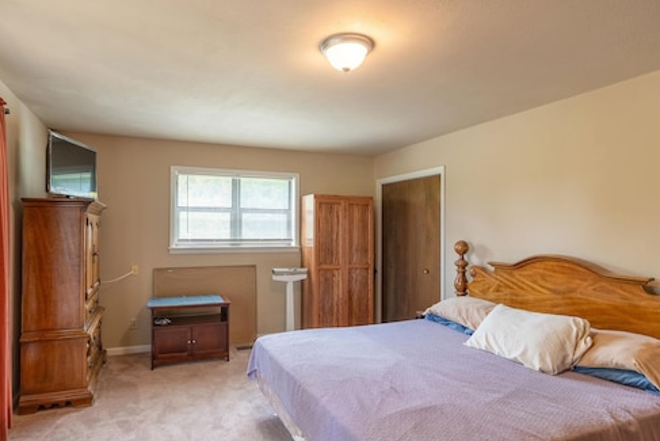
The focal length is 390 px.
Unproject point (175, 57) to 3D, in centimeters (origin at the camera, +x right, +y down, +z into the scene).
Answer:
(-93, -97, 230)

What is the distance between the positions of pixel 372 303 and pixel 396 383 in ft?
9.44

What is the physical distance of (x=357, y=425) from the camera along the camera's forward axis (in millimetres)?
1720

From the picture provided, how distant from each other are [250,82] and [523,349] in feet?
8.21

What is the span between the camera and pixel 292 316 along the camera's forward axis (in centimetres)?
485

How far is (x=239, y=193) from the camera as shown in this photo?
4.83m

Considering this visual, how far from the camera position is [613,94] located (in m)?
2.91

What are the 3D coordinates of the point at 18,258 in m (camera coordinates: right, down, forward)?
(-2.50, 0.30, 2.95)

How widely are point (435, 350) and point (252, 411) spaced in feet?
4.78

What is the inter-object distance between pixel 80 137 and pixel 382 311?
167 inches

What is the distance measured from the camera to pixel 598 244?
2987mm

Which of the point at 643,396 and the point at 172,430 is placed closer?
the point at 643,396

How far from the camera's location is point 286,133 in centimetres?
418

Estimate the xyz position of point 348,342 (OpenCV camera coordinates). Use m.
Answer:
(0.13, 0.89, 2.89)

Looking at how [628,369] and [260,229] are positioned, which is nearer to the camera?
[628,369]

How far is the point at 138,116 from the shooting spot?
345cm

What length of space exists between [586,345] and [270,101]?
2687mm

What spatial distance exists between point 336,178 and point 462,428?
399 cm

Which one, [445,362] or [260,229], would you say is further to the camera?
[260,229]

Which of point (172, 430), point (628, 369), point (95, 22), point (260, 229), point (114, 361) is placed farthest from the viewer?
point (260, 229)

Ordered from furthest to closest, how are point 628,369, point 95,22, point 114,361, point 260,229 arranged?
point 260,229 > point 114,361 > point 628,369 > point 95,22

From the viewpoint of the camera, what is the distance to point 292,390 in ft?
7.37

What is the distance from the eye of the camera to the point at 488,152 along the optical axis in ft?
12.7
